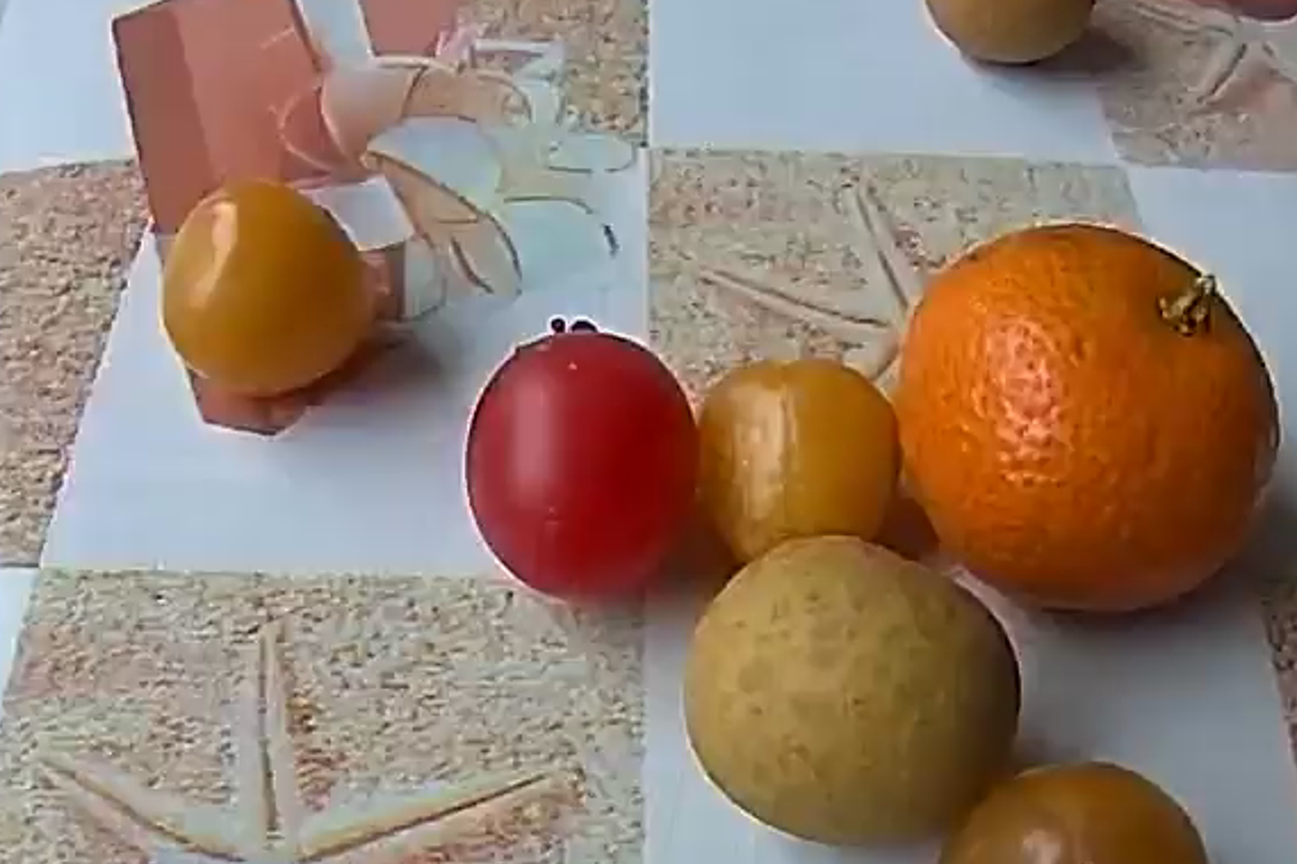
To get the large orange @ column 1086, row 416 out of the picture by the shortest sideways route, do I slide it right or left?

right

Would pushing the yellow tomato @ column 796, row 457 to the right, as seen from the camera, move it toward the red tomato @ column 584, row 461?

no

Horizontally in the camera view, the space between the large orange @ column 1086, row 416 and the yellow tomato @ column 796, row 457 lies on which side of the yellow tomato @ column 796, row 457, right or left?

right

